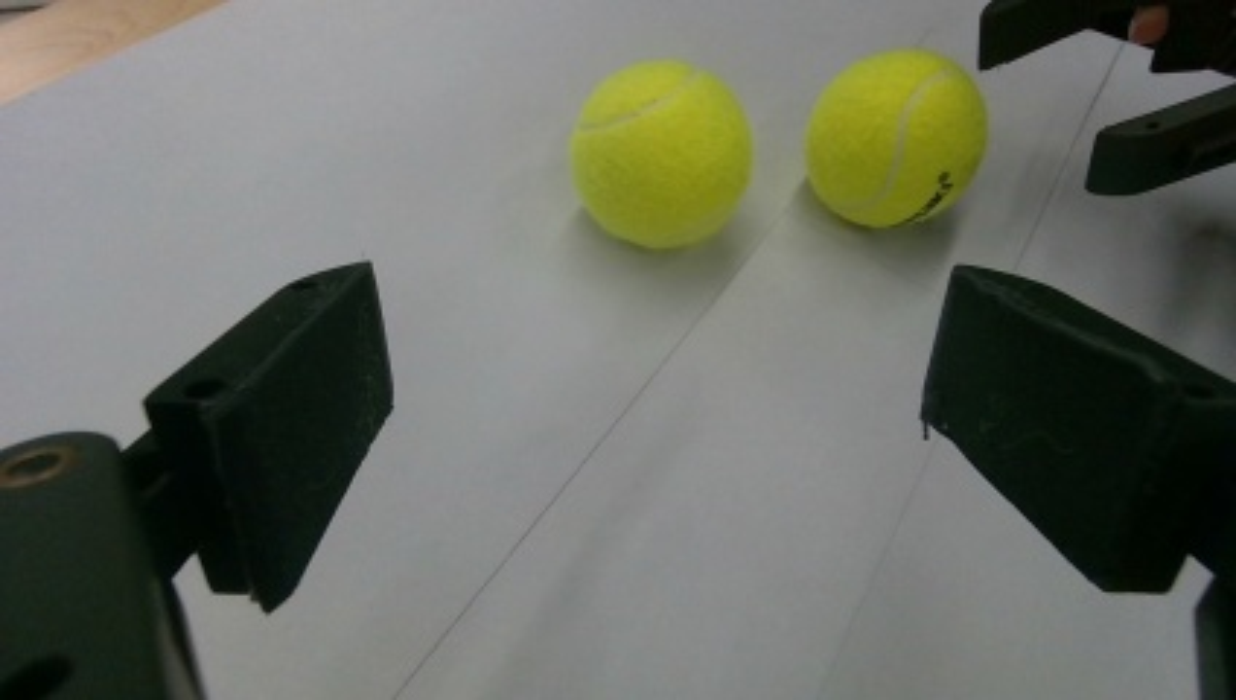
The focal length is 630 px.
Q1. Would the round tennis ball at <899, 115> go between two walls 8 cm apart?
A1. yep

